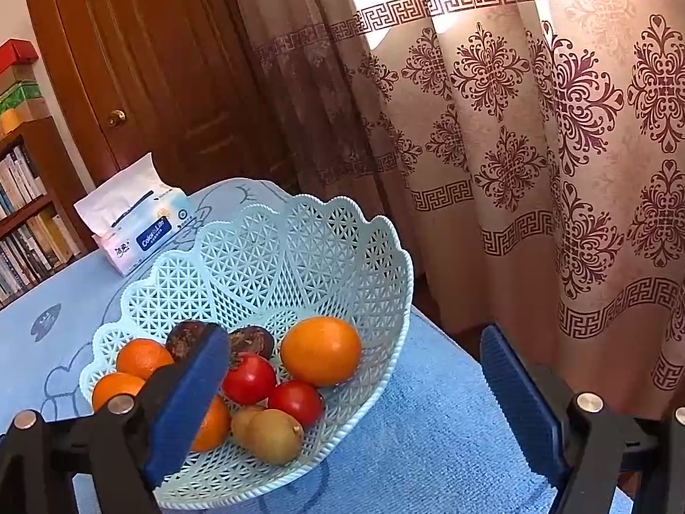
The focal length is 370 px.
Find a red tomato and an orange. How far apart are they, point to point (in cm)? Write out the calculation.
Red tomato: at (293, 397), depth ~ 16.6 cm
Orange: at (320, 350), depth ~ 17.7 cm
Difference in the image plane ~ 2.5 cm
Depth difference = 17.7 - 16.6 = 1.1 cm
Total distance = sqrt(difference in the image plane**2 + depth difference**2) = sqrt(2.5**2 + 1.1**2) = 2.7 cm
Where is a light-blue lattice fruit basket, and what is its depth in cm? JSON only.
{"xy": [266, 268], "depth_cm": 27.6}
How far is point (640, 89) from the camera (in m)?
0.259
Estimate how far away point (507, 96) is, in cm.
49.8
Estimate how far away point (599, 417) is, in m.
0.061
